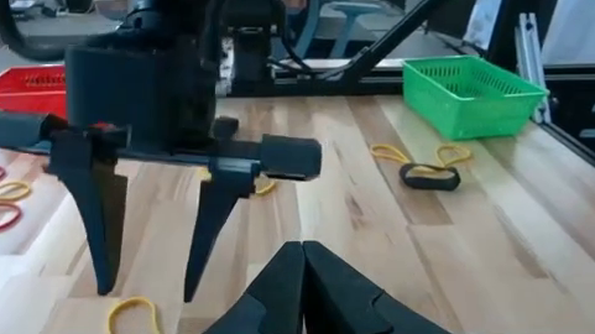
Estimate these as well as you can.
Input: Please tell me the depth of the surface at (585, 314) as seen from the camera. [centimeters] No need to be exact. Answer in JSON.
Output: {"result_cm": 27}
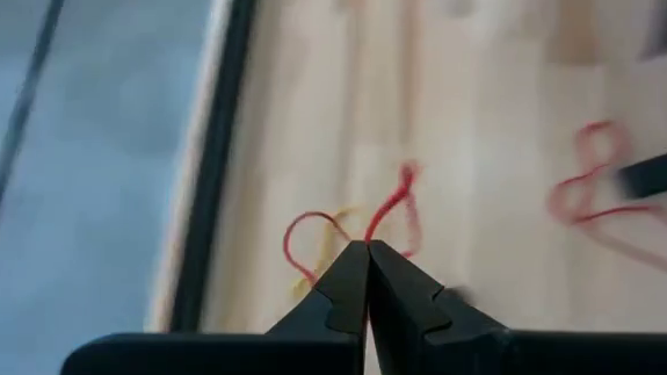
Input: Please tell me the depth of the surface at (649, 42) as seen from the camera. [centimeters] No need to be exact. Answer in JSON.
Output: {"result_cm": 27}
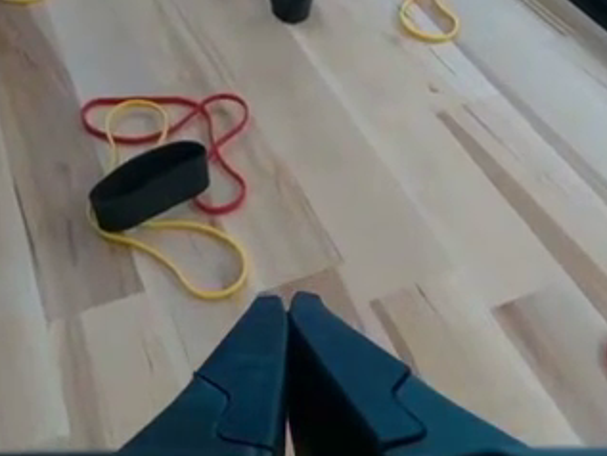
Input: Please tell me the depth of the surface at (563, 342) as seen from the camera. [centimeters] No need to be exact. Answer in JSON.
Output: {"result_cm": 27}
